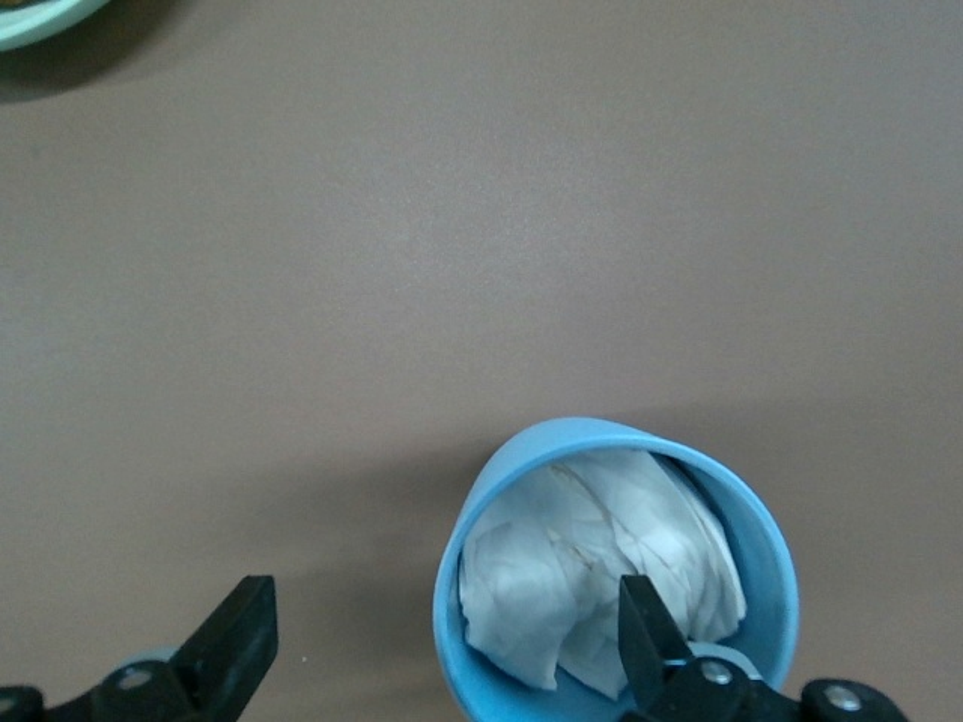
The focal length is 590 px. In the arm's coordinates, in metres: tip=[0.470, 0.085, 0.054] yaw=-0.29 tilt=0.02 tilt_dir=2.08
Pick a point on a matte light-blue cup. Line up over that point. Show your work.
Matte light-blue cup: pixel (486, 692)
Going straight down, the gripper lands at: (449, 588)
Gap right in the picture ≈ 0.011 m
Gap up in the picture ≈ -0.015 m
Picture right, in the arm's axes = (cos(yaw), sin(yaw)) = (cos(-0.29), sin(-0.29)) = (0.958, -0.286)
Picture up, in the arm's axes = (-sin(yaw), cos(yaw)) = (0.286, 0.958)
Move = gap right × picture right + gap up × picture up = 0.011 × (0.958, -0.286) + (-0.015) × (0.286, 0.958) = (0.006, -0.018) m
New position = tip + move = (0.470, 0.085) + (0.006, -0.018) = (0.476, 0.067) m
Distance to move = √(0.006² + (-0.018)²) = 0.019 m
Lined up already (within 0.02 m)? 0.019 < 0.02, so yes
